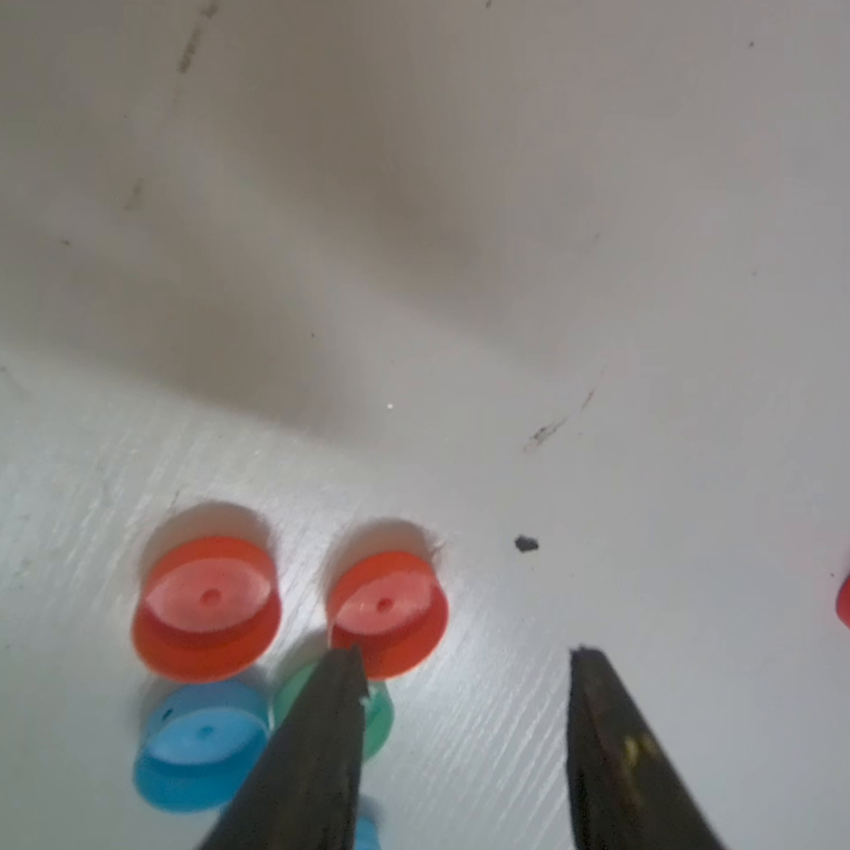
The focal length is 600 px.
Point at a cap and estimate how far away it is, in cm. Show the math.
Location: (208, 617)
Edges: (206, 537), (206, 681)
Size in pixels = 681 - 537 = 144 px
Real size: about 2.8 cm
Depth = focal length * real size / size in pixels = 600 * 2.8 / 144 = 11.7 cm
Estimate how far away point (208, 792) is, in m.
0.128
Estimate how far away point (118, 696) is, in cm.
12.0
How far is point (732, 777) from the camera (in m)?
0.209
